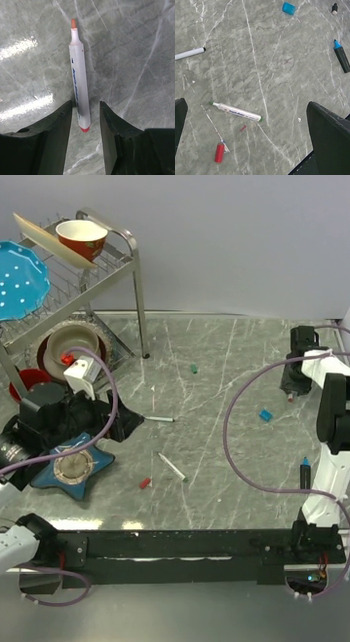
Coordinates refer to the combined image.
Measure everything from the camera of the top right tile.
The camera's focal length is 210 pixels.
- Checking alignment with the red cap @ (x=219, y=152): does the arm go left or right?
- The answer is left.
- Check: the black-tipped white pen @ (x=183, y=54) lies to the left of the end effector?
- yes
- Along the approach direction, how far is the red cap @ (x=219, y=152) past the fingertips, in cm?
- Around 5.4 centimetres to go.
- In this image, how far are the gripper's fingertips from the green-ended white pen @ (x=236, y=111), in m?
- Close to 0.260 metres.
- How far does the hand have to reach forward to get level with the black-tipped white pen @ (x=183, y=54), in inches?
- Around 8.1 inches forward.
